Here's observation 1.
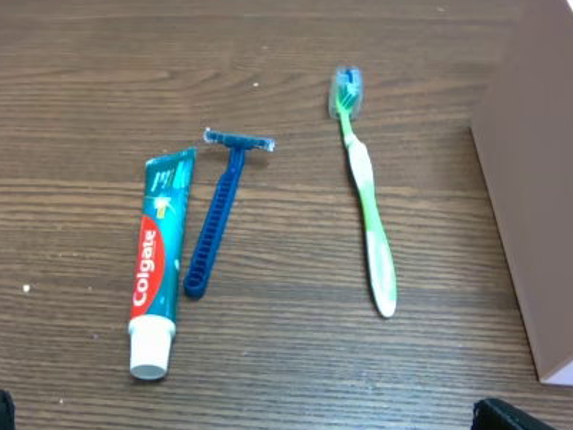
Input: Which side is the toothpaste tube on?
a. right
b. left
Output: b. left
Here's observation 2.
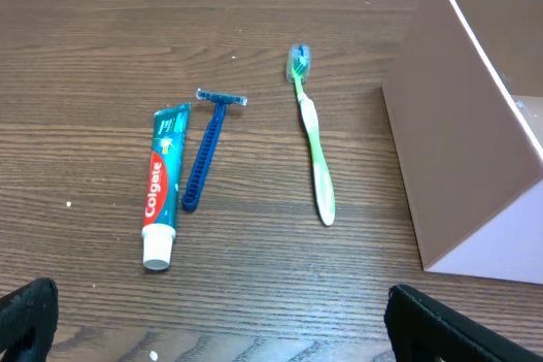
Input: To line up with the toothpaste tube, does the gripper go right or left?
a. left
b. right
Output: a. left
